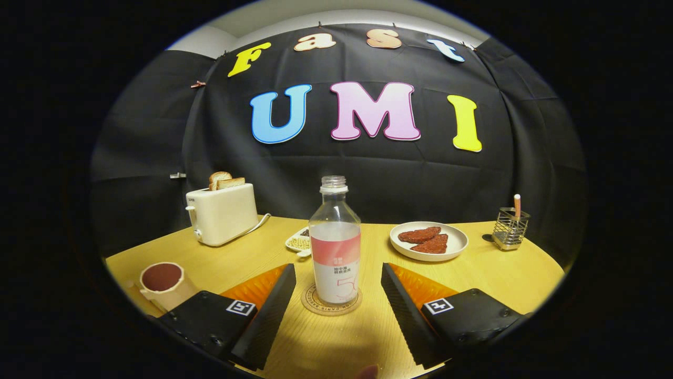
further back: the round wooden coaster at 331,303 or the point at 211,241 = point at 211,241
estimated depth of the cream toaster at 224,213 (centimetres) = 39.6
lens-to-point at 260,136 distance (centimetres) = 68.5
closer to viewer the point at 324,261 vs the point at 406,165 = point at 324,261
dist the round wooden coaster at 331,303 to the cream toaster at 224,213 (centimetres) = 39.3
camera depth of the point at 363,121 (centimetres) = 59.4
